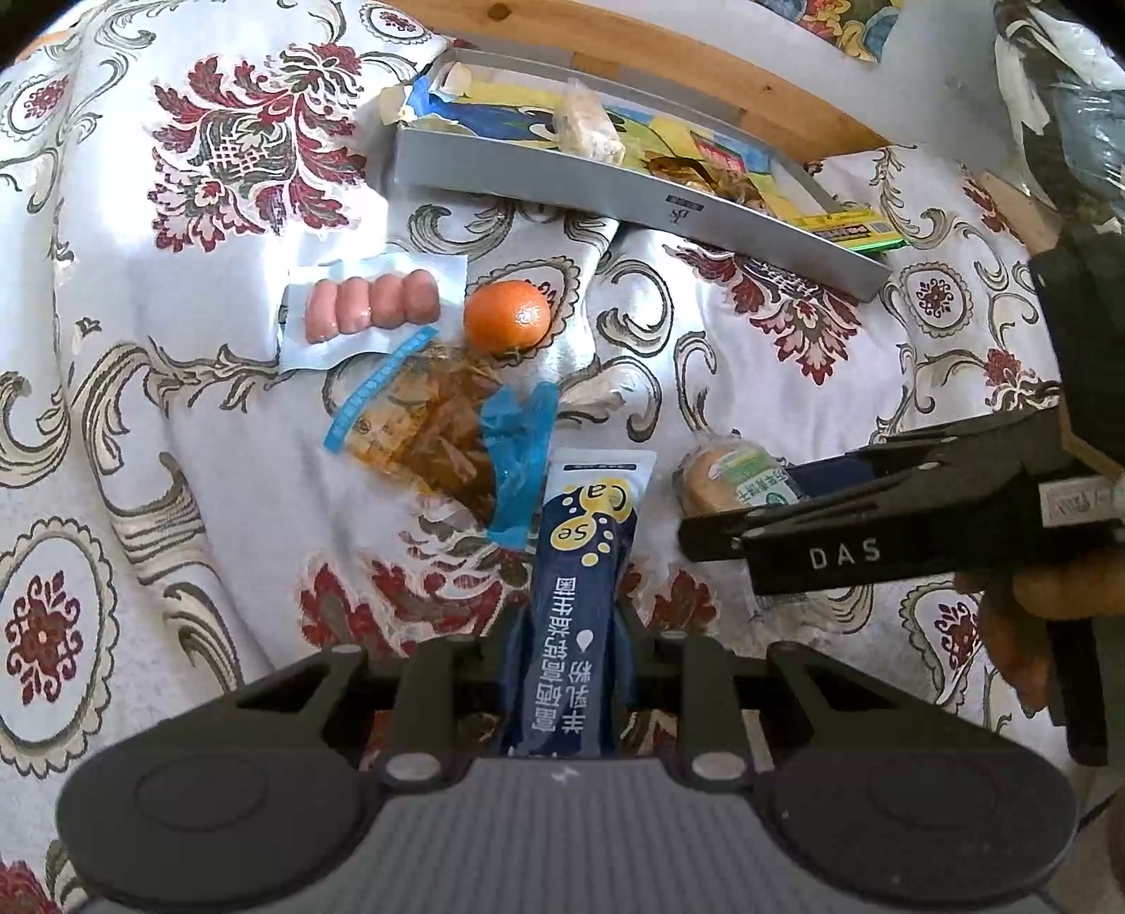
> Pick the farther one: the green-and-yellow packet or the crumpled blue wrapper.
The green-and-yellow packet.
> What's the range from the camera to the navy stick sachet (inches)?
5.7 in.
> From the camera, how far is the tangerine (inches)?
8.2 in.
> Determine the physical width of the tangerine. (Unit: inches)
1.5 in.
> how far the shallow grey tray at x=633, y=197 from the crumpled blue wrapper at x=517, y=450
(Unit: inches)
6.8 in.
